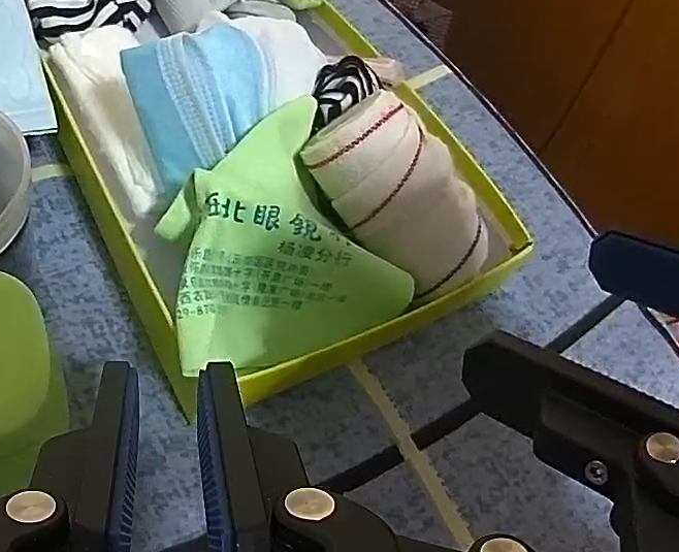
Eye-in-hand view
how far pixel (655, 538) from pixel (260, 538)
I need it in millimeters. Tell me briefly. The distance is about 62mm.
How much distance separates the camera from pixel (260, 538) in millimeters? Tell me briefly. Roughly 78mm.
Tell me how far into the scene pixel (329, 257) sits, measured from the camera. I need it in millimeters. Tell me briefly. The depth is 210mm.
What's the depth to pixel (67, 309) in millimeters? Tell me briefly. Pixel (67, 309) sits about 208mm away.
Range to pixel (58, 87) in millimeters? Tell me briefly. 242mm or so.
